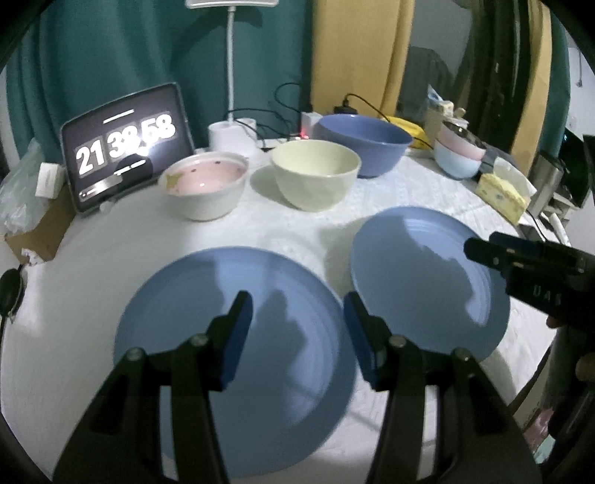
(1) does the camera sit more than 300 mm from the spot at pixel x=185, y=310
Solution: nope
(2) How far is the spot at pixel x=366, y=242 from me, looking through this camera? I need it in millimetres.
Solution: The camera is 228 mm from the spot at pixel x=366, y=242.
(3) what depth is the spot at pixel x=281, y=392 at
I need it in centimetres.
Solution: Looks like 14.2 cm.
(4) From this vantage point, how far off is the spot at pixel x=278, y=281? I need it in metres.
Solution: Looks like 0.207 m.
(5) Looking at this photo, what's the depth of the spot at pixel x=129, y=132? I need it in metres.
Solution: Maybe 0.286 m.
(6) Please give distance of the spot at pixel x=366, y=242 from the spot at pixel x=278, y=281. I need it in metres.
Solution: About 0.098 m, straight-line.
